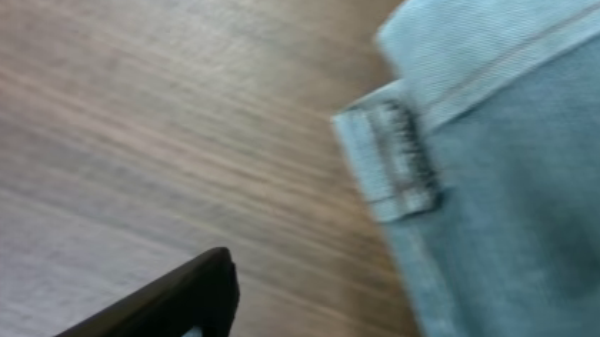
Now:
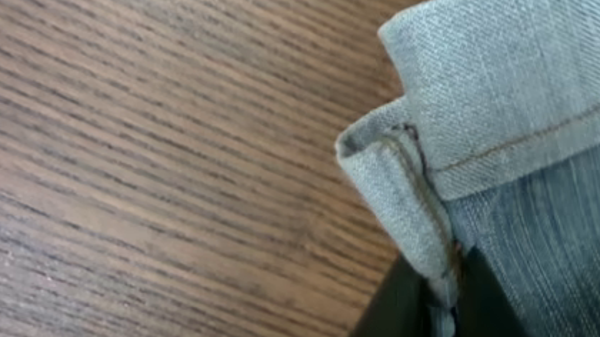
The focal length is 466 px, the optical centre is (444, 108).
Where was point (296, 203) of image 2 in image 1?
[334, 152]
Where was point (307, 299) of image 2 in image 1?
[345, 221]
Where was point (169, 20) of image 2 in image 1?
[246, 34]
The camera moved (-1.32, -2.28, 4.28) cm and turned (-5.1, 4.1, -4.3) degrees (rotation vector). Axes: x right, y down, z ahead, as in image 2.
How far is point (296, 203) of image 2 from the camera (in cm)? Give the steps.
Same point in image 1: (334, 152)
Lens distortion: small
Corrected for the turn = (334, 152) rotated by (5.1, -4.1, 4.3) degrees = (297, 101)
Disparity in y = 101 − 203 = -102 px
Pixels from centre = 101 − 108 = -7 px
Depth = (focal length × move down − pixels from centre × move ahead) / disparity = (466 × (-2.28) − (-7) × 4.28) / (-102) = (-1062.48 − (-29.96)) / (-102) = -1032.52 / (-102) = 10.1 cm
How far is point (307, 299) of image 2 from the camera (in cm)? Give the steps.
Same point in image 1: (345, 221)
Lens distortion: small
Corrected for the turn = (345, 221) rotated by (5.1, -4.1, 4.3) degrees = (305, 171)
Disparity in y = 171 − 299 = -128 px
Pixels from centre = 171 − 108 = 63 px
Depth = (focal length × move down − pixels from centre × move ahead) / disparity = (466 × (-2.28) − 63 × 4.28) / (-128) = (-1062.48 − 269.64) / (-128) = -1332.12 / (-128) = 10.4 cm
